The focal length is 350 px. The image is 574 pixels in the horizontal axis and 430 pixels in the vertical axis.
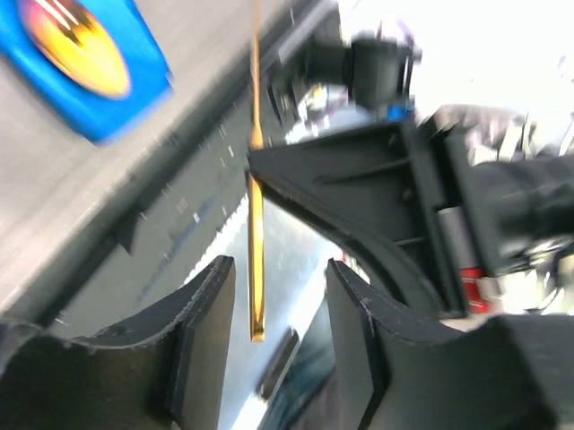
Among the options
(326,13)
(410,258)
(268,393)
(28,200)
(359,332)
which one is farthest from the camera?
(268,393)

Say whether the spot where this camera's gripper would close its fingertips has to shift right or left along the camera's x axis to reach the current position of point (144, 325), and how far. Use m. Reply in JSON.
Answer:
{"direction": "left", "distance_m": 0.026}

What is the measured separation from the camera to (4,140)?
215mm

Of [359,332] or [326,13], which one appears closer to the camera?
[359,332]

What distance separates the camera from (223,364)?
123mm

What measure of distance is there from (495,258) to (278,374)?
69.1 centimetres

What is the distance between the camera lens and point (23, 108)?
0.717ft

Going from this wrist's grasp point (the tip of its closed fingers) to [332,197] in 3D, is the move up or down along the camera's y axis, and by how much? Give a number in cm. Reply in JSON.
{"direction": "up", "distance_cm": 2.8}

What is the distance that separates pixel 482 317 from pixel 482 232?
3.8 cm

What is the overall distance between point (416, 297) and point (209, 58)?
0.295 m

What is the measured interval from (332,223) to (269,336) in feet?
1.747

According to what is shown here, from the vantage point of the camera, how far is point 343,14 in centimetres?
55.6

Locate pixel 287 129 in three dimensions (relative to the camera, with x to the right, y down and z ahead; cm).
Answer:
(-0.1, -12.4, 49.8)

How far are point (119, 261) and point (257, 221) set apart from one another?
194mm

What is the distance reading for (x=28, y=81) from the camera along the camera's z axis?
8.40 inches

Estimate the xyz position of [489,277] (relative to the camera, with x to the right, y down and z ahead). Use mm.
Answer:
(89, 27, 154)

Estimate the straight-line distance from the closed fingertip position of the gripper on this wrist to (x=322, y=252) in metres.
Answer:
0.650

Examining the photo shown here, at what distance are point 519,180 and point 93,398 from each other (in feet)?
0.658

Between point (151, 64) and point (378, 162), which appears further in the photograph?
point (151, 64)

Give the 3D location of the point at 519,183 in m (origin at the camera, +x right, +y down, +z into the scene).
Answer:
(0.118, -0.017, 0.178)

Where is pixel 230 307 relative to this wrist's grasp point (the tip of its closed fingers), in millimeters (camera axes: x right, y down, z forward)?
(-20, 19, -6)

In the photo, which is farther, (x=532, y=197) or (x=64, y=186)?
(x=64, y=186)

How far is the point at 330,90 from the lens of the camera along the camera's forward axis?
1.899ft

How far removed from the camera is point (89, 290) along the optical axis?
29.7 cm

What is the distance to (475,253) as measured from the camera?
0.525 feet

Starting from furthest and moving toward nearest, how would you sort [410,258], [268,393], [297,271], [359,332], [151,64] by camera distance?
1. [268,393]
2. [297,271]
3. [151,64]
4. [410,258]
5. [359,332]

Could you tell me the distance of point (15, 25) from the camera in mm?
194
